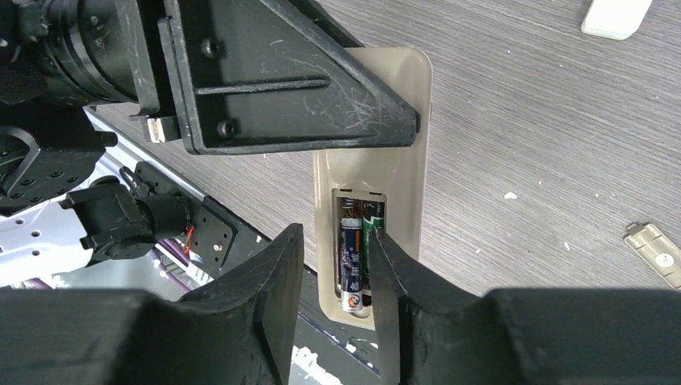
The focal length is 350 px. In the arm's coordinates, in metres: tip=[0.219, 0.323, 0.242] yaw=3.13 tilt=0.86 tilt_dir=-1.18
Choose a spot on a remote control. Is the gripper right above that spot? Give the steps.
Remote control: pixel (401, 160)
Spot straight below the gripper: (340, 230)
Offset right in the picture ≈ 0.028 m
Offset up in the picture ≈ 0.030 m
Picture right, in the arm's axes = (cos(yaw), sin(yaw)) = (cos(3.13), sin(3.13)) = (-1.000, 0.012)
Picture up, in the arm's axes = (-sin(yaw), cos(yaw)) = (-0.012, -1.000)
Move = offset right × picture right + offset up × picture up = 0.028 × (-1.000, 0.012) + 0.030 × (-0.012, -1.000) = (-0.028, -0.030) m
Target = tip + move = (0.219, 0.323) + (-0.028, -0.030) = (0.191, 0.293) m
Distance to move = √((-0.028)² + (-0.030)²) = 0.041 m
Lined up (within 0.02 m)? 0.041 ≥ 0.02, so no
